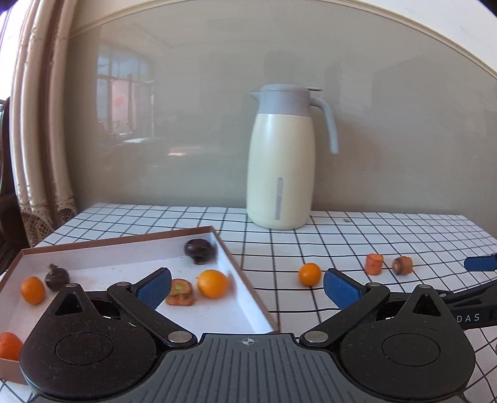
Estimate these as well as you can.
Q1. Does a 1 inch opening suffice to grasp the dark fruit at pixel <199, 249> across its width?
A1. No

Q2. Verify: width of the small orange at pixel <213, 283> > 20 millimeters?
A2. Yes

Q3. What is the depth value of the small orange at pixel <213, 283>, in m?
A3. That's 0.260 meters.

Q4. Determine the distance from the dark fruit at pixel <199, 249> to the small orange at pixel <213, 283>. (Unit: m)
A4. About 0.074 meters.

